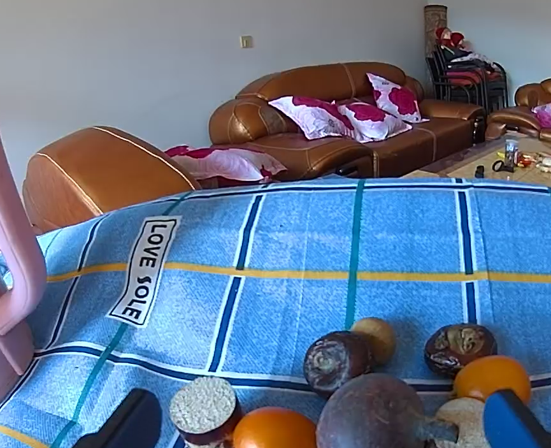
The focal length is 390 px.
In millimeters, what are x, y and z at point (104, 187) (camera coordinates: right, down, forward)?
(-442, -104, 938)

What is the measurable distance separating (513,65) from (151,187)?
3.915m

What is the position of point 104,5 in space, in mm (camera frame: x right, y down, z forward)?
(-999, -1274, 1827)

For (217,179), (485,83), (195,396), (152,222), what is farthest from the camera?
(485,83)

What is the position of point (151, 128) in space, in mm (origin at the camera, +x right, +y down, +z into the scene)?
(-751, -588, 2231)

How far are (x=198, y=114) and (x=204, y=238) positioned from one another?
228.1cm

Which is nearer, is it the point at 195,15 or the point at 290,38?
the point at 195,15

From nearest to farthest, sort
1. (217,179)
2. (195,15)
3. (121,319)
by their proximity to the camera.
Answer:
(121,319) < (217,179) < (195,15)

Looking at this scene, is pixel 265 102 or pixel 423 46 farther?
pixel 423 46

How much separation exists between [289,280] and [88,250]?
189 mm

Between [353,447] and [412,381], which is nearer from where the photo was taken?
[353,447]

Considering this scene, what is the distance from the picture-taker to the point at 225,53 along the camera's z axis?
2425mm

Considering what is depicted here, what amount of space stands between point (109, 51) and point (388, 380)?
231.3 centimetres

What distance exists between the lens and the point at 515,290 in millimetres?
219

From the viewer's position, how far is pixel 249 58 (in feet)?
8.374

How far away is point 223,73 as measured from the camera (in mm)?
2460

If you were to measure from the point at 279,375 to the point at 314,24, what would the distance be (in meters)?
3.133

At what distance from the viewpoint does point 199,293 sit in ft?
0.859

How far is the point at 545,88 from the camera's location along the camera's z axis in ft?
9.386

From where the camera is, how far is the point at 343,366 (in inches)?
7.14

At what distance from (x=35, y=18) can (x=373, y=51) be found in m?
2.788

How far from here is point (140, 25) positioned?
2.007 metres

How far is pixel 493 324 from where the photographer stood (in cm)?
20.9
